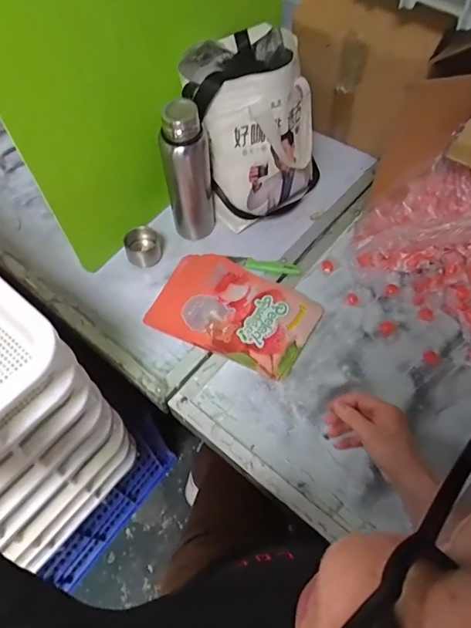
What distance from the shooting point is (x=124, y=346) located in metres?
0.708

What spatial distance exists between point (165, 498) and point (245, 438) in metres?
0.665

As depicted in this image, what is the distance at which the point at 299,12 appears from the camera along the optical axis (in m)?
0.843

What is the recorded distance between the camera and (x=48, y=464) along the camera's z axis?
544 mm

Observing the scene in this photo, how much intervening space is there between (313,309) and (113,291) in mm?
348

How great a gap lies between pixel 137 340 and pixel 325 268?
1.159 feet

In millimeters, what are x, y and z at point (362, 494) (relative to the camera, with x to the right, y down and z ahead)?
(176, 250, 597)

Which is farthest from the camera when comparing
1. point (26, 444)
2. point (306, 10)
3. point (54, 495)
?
point (306, 10)

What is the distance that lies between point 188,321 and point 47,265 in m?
0.306

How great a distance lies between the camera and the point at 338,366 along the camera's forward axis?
681 mm

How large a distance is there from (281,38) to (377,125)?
28.0 centimetres

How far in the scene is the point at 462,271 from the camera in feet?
2.333

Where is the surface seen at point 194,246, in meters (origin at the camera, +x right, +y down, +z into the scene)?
(-0.079, -0.129, 0.822)

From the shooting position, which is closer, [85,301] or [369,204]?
[85,301]

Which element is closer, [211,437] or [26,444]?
[26,444]

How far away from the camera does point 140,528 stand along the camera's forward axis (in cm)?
114.9

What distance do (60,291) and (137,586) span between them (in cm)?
80.3

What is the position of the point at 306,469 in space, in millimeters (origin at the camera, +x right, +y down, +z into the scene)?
(101, 222, 614)

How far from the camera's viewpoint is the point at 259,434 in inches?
25.23

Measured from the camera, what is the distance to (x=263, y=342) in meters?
0.677

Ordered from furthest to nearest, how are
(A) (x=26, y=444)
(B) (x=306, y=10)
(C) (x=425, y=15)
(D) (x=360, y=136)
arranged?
(D) (x=360, y=136) > (B) (x=306, y=10) > (C) (x=425, y=15) > (A) (x=26, y=444)

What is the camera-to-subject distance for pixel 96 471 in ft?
2.186
